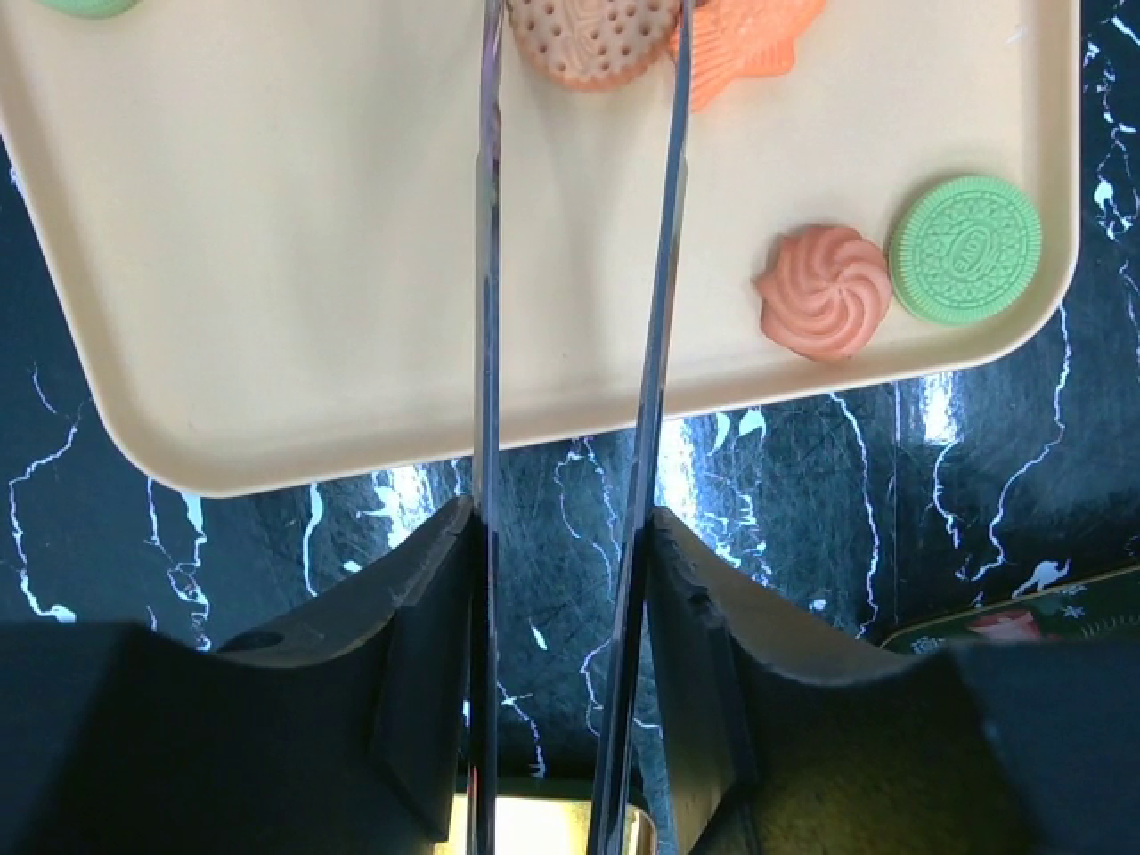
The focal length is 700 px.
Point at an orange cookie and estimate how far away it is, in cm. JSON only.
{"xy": [592, 45], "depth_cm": 19.1}
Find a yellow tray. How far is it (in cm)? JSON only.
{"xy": [246, 170], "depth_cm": 21.1}
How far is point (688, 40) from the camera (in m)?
0.194
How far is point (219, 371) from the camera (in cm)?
22.5
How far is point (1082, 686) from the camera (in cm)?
3.2
